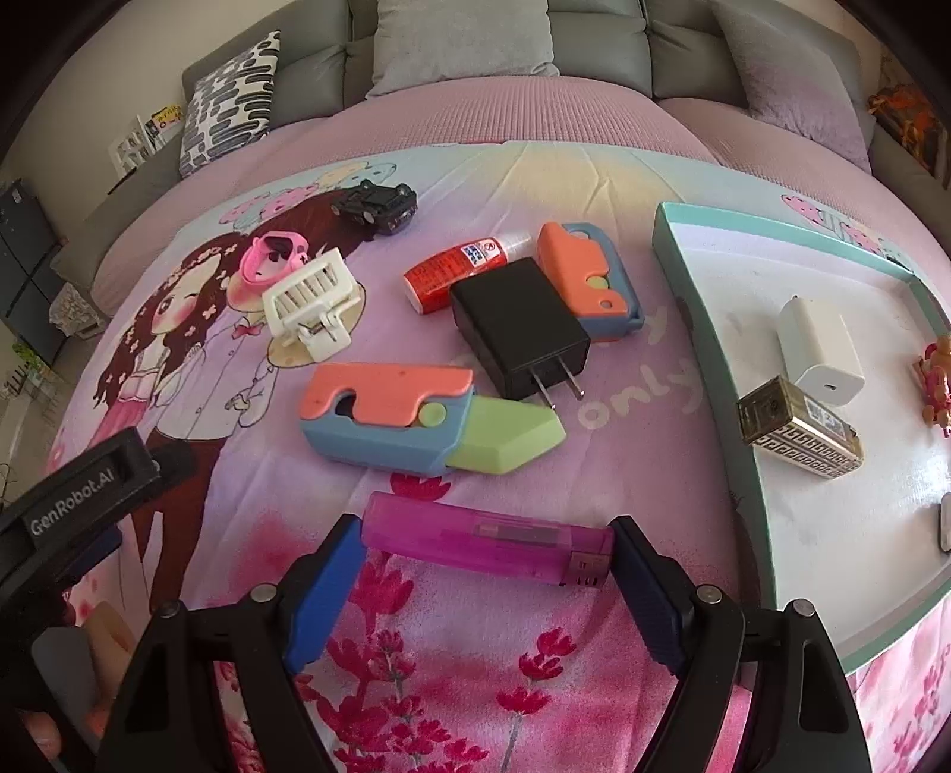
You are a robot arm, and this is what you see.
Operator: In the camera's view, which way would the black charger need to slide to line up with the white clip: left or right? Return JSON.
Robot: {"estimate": "left"}
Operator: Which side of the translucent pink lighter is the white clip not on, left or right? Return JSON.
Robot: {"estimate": "right"}
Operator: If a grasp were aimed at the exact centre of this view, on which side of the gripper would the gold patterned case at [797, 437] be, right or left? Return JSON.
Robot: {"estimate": "right"}
